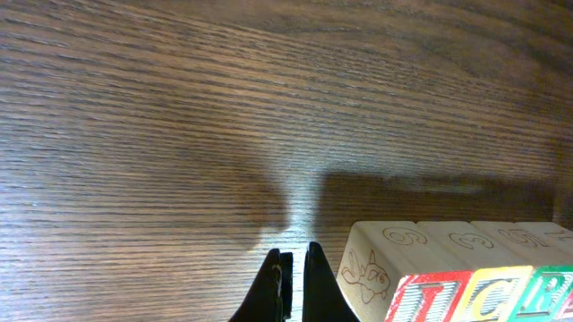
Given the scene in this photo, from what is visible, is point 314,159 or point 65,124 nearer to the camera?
point 65,124

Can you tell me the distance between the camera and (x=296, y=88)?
0.289 feet

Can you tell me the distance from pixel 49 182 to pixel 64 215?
0.011 m

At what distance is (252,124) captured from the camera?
88 millimetres

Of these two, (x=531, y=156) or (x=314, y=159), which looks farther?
(x=531, y=156)

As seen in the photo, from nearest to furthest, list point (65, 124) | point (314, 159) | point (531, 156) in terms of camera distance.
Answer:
point (65, 124) → point (314, 159) → point (531, 156)

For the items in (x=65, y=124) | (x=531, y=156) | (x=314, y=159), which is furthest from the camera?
(x=531, y=156)

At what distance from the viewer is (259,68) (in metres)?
0.083

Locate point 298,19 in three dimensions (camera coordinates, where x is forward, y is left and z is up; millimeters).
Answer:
(81, -3, 40)

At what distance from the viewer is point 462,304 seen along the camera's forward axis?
3.92 inches

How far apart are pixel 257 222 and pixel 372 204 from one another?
1.78 inches

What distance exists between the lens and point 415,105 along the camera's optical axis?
0.102m

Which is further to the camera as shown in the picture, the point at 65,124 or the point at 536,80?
the point at 536,80

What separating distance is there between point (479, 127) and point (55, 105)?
140mm

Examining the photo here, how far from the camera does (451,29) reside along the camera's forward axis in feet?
0.312

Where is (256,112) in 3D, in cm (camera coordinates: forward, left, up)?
(8.7, 0.9, 1.5)

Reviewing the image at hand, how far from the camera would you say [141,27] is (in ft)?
0.235

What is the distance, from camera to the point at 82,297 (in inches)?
3.66

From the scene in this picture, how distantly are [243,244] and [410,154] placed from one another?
0.070 meters

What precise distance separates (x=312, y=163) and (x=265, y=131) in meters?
0.020

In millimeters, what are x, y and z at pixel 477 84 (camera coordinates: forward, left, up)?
(106, -70, 28)

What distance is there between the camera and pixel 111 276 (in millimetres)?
93

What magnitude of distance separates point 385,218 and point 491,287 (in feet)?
0.137
